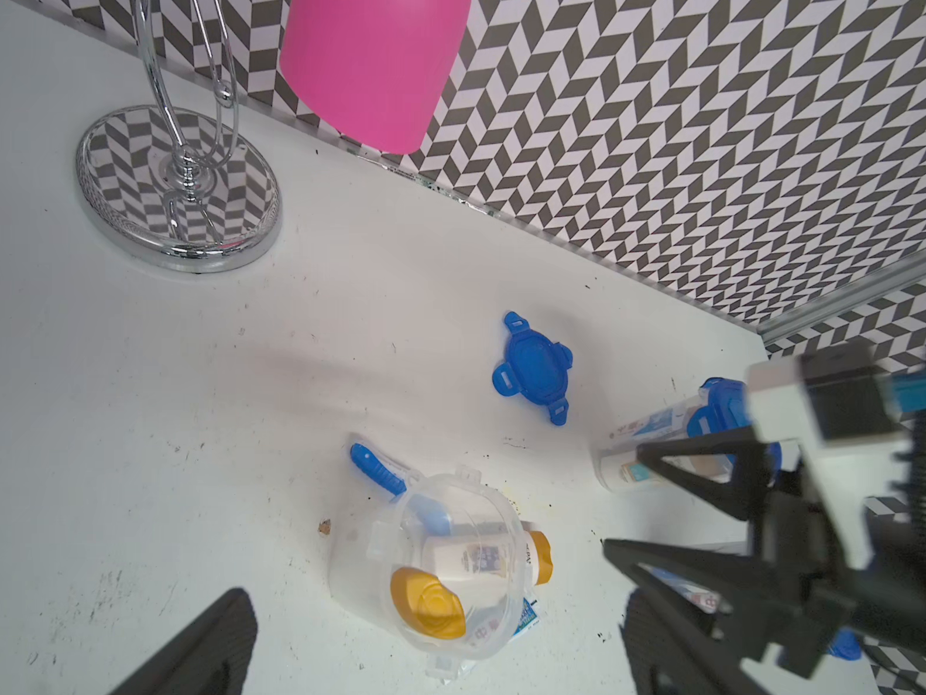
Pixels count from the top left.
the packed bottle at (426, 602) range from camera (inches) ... 7.5
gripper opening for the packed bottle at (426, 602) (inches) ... 1.0
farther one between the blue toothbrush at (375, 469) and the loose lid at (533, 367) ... loose lid
